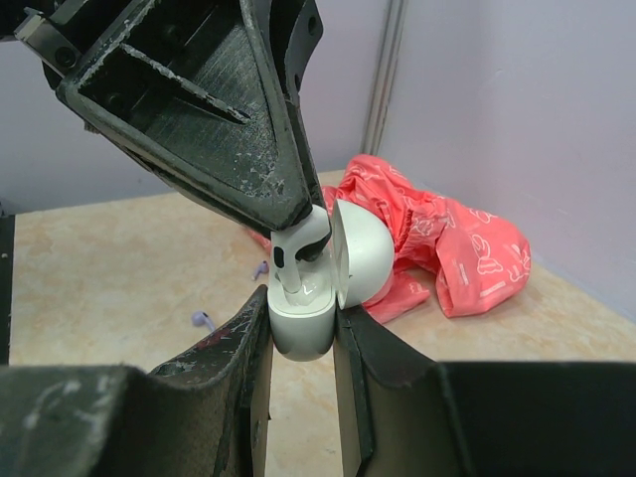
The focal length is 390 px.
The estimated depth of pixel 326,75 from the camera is 79.7 centimetres.
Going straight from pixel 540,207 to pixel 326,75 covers 47.8 centimetres.
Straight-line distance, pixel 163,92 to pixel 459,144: 71.5 centimetres.
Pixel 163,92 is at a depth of 12.1 centimetres.
